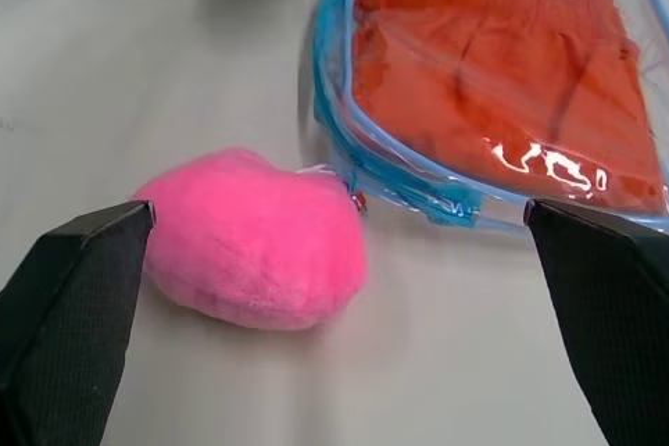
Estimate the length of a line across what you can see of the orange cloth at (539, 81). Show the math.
Real size ≈ 15.1 cm
Edges: (355, 67), (640, 89)
Apparent size = √((640 − 355)² + (89 − 67)²) = 286 px
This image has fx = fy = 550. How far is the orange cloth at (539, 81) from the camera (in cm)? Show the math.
Depth = focal length × real size ÷ apparent size = 550 × 15.1 ÷ 286 = 29.0 cm
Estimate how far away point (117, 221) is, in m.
0.084
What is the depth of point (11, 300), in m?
0.063
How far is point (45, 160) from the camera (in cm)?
27.3
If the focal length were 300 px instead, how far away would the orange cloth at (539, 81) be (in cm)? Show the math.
Depth = focal length × real size ÷ apparent size = 300 × 15.1 ÷ 286 = 15.8 cm
